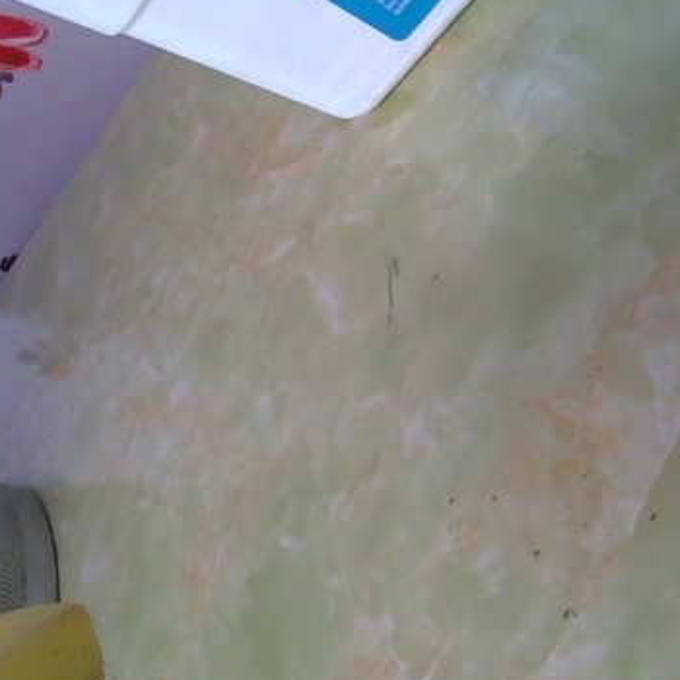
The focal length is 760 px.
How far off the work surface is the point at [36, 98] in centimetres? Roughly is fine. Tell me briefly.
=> It's 4 centimeters up.
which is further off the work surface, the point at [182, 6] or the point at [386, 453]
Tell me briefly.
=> The point at [182, 6] is higher.
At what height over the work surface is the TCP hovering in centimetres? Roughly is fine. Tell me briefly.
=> The drop is 11 centimeters.
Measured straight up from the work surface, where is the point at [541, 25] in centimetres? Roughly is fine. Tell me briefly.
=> It's 0 centimeters up.
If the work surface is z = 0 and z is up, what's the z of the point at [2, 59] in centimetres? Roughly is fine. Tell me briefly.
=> Its height is 7 centimeters.
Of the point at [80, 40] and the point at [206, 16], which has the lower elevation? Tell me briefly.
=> It's the point at [80, 40].
